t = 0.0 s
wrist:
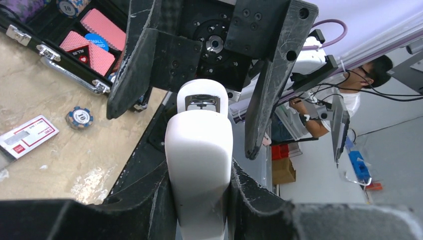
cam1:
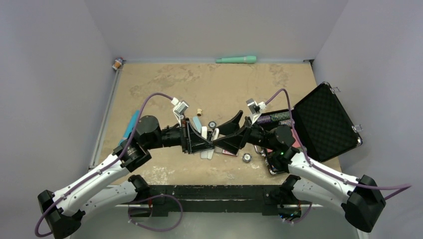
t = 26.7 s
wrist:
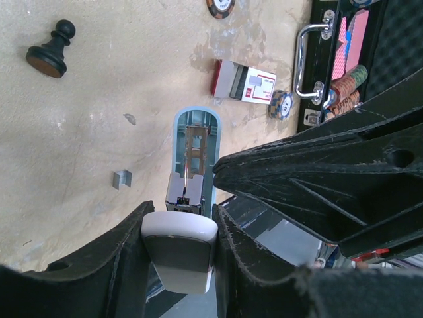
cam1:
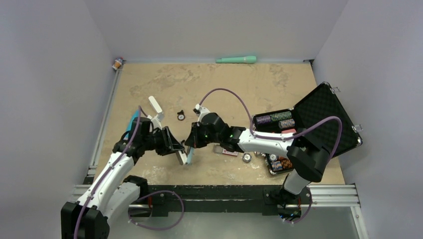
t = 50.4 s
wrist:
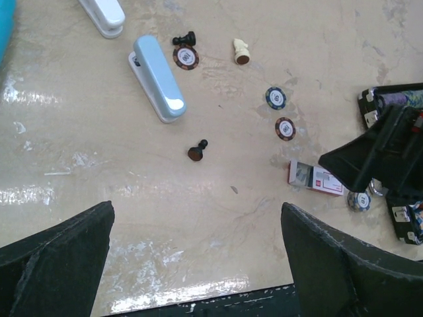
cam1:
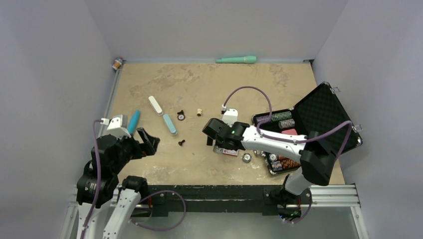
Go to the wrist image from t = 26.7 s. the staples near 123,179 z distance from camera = 237 millimeters
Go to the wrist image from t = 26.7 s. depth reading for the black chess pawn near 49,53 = 150 millimeters
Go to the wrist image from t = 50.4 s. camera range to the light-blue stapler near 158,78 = 344 millimeters
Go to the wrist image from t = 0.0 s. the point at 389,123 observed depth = 2744 millimeters
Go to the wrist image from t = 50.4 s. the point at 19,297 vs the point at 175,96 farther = The point at 175,96
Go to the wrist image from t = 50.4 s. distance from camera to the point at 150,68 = 340 millimeters
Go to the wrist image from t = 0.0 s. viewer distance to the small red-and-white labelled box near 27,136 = 308 millimeters
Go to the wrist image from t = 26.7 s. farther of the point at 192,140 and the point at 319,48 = The point at 319,48
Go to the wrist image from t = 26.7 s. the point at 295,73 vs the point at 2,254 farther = The point at 295,73
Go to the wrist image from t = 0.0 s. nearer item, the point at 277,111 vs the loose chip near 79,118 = The loose chip near 79,118
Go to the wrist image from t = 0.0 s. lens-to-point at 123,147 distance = 440 millimeters
